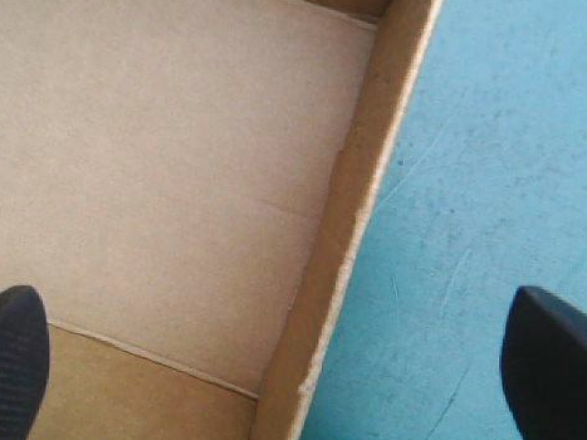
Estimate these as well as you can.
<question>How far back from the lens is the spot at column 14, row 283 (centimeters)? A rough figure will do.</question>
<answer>About 29 centimeters from the camera.</answer>
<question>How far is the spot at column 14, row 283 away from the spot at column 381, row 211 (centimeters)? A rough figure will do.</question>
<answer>Approximately 17 centimeters.</answer>
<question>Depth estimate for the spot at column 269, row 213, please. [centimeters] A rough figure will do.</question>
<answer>It's 29 centimeters away.</answer>
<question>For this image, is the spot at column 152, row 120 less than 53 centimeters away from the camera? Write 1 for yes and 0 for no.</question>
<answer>1</answer>
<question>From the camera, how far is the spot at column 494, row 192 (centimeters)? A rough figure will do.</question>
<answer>It's 28 centimeters away.</answer>
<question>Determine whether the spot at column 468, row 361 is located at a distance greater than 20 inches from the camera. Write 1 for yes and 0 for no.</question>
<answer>0</answer>
